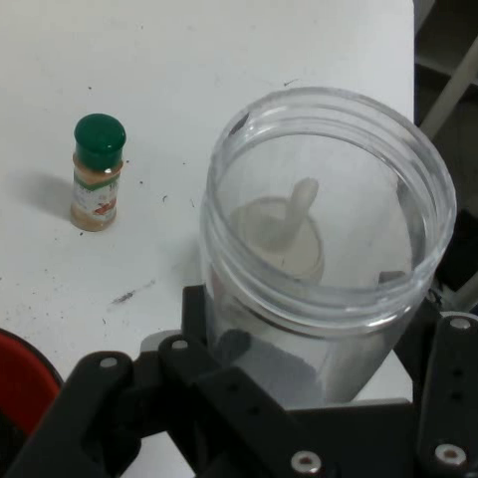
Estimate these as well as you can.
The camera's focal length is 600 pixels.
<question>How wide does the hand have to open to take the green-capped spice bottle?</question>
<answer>about 3.3 cm</answer>
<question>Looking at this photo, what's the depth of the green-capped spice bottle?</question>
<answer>about 42.4 cm</answer>
